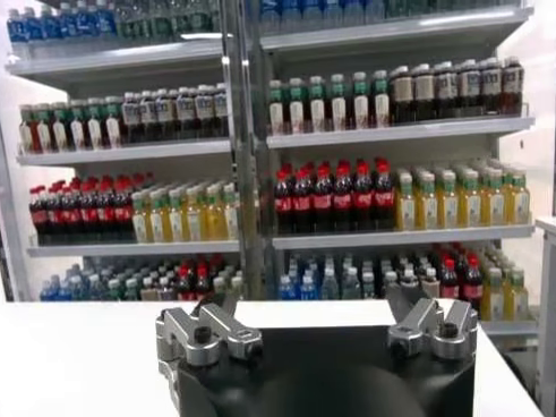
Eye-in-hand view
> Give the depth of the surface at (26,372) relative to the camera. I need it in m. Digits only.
0.49
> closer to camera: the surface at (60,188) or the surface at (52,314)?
surface at (52,314)
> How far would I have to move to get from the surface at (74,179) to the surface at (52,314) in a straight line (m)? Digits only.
1.13
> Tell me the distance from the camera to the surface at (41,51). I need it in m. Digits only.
1.50
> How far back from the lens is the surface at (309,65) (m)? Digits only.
1.49
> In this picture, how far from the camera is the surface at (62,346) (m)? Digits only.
0.55
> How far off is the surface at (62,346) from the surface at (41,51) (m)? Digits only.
1.37
